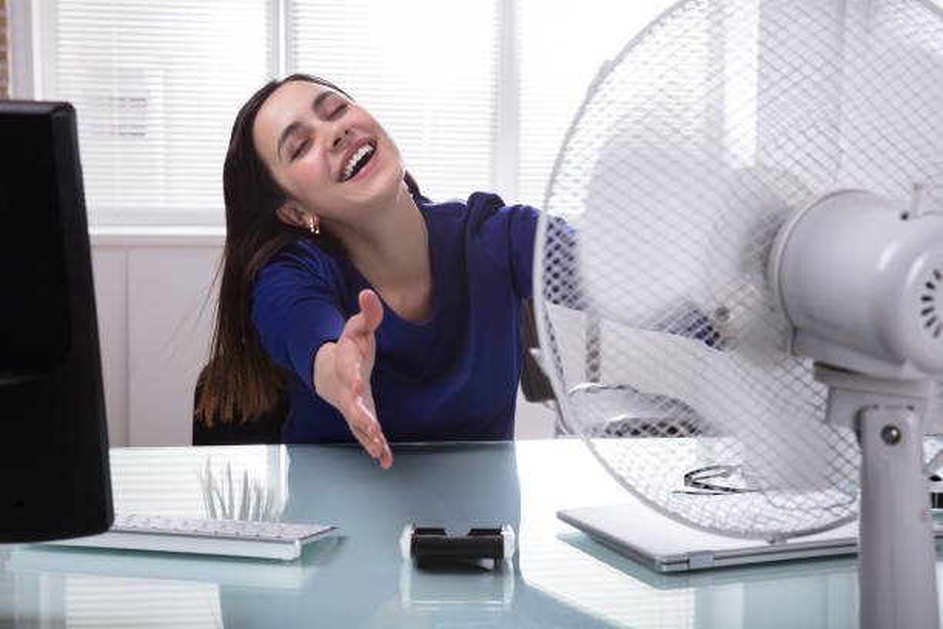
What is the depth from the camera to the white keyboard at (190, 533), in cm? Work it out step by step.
Edges: (44, 544), (298, 558)
Real size across the view ≈ 23.1 cm
Size in pixels = sqrt((298 - 44)^2 + (558 - 544)^2) = 254 px
Focal length ≈ 1090 px
Depth = focal length * real size / size in pixels = 1090 * 23.1 / 254 = 99.1 cm
